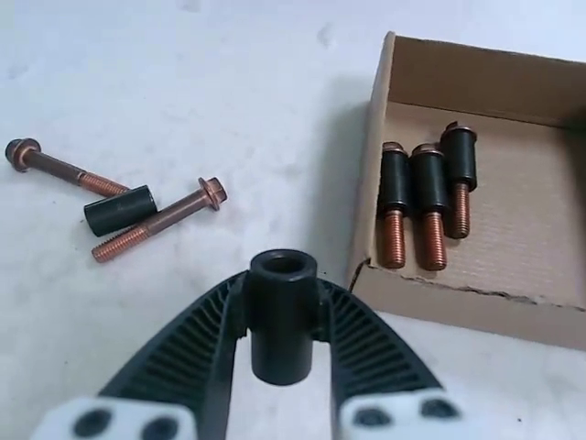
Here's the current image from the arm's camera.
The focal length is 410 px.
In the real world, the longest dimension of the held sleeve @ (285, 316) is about 4.2 cm.
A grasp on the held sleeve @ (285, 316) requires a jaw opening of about 2.3 cm.
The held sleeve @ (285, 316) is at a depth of 11.7 cm.
